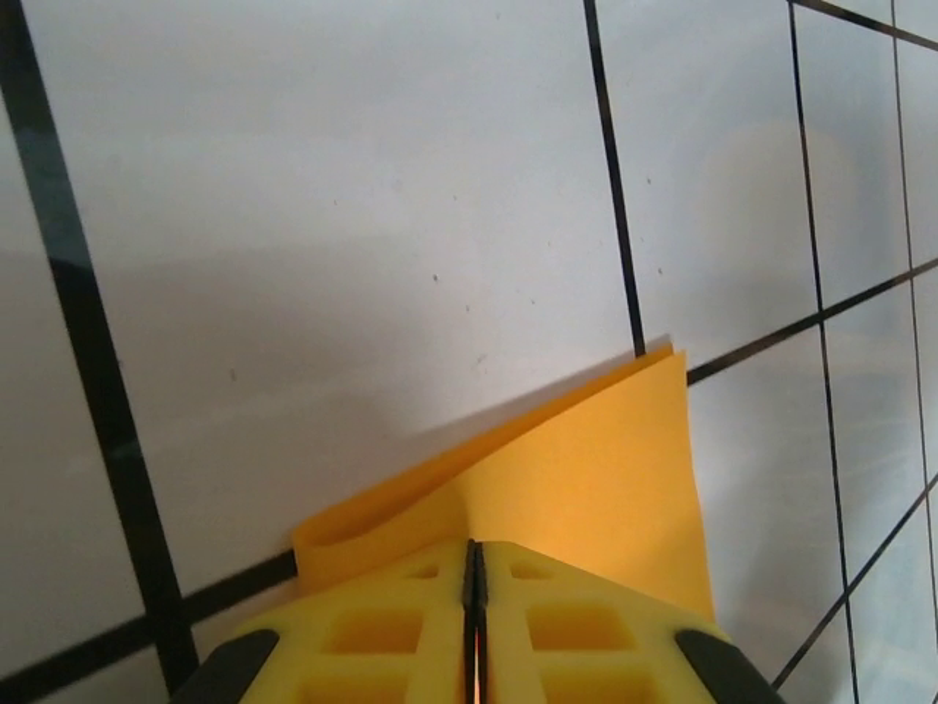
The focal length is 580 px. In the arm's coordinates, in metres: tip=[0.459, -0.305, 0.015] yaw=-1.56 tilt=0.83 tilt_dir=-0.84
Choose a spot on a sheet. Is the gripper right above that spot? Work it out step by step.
Sheet: pixel (586, 470)
Going straight down, the gripper lands at: (458, 560)
Gap right in the picture ≈ 0.031 m
Gap up in the picture ≈ 0.012 m
Picture right, in the arm's axes = (cos(yaw), sin(yaw)) = (cos(-1.56), sin(-1.56)) = (0.011, -1.000)
Picture up, in the arm's axes = (-sin(yaw), cos(yaw)) = (1.000, 0.011)
Move = gap right * picture right + gap up * picture up = 0.031 * (0.011, -1.000) + 0.012 * (1.000, 0.011) = (0.012, -0.031) m
Target = tip + move = (0.459, -0.305) + (0.012, -0.031) = (0.471, -0.336) m
Length of the move = sqrt(0.012^2 + (-0.031)^2) = 0.033 m
Lined up (within 0.02 m)? 0.033 >= 0.02, so no
